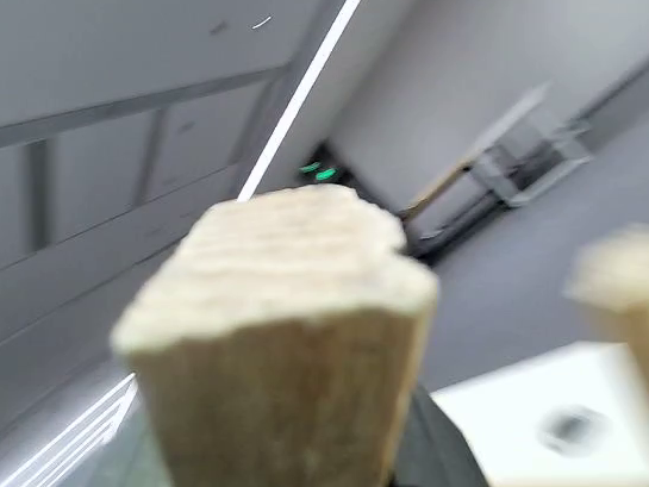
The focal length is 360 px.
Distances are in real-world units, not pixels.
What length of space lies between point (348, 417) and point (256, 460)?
14 millimetres

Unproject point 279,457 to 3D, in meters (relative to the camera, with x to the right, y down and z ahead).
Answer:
(-0.006, 0.030, 0.047)

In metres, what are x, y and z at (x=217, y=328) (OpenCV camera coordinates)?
(-0.013, 0.010, 0.043)

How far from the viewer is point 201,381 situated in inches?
1.72

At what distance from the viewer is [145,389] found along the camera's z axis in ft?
0.14

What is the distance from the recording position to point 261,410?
4.6cm

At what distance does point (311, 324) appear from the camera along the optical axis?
4.3 centimetres

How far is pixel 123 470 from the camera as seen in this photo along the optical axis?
0.05 metres

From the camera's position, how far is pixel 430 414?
6.6cm

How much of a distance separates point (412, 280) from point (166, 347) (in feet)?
0.11

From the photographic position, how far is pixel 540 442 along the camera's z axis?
0.39 metres

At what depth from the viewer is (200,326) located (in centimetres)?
4.3

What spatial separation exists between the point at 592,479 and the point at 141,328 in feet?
1.40

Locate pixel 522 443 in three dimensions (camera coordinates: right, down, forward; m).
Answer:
(0.228, 0.230, 0.408)

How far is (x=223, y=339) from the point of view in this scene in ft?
0.14

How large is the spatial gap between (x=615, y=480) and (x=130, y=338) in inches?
16.55
